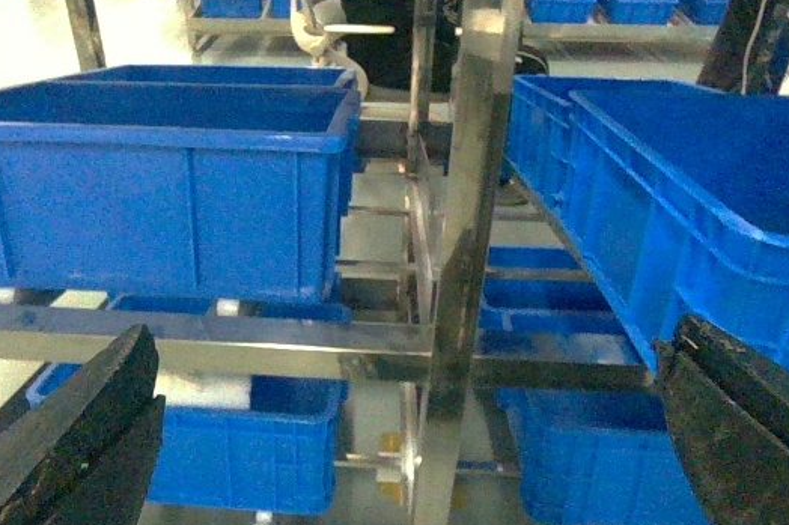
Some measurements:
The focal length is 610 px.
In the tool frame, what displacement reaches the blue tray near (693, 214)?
9.3 inches to the right, then 6.2 inches down, then 12.0 inches forward.
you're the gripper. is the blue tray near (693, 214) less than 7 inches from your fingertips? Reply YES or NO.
NO.
